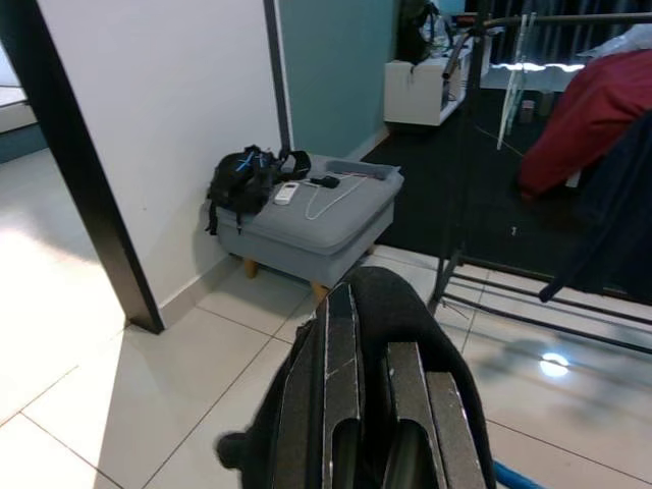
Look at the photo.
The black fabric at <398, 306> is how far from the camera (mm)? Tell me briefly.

The z-distance from the camera to the black fabric at <398, 306> is 92 millimeters.

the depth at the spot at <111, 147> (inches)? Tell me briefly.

In this image, the depth of the spot at <111, 147> is roughly 40 inches.

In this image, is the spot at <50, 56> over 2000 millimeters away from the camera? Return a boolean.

false

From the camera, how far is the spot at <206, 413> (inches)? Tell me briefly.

Seen from the camera, the spot at <206, 413> lies at a depth of 40 inches.

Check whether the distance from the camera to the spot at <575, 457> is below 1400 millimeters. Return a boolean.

true

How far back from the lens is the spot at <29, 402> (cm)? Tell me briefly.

The distance between the lens and the spot at <29, 402> is 106 centimeters.

